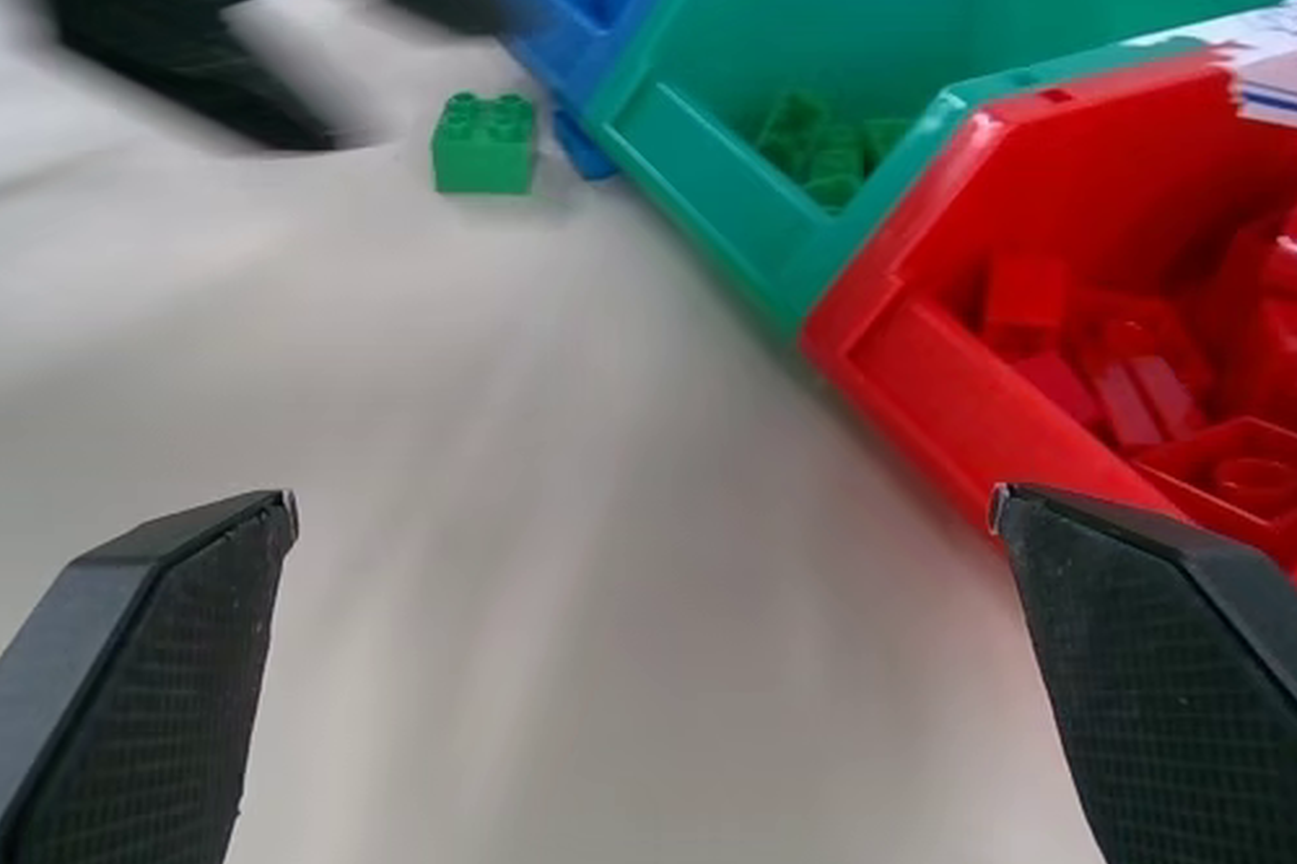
**Depth reading at the small green studded brick at 486,136? Answer in centimeters. No need to be exact. Just the number.**
34

**Determine the physical width of the small green studded brick at 486,136. Answer in centimeters. No need to be exact. Just the number.**
3

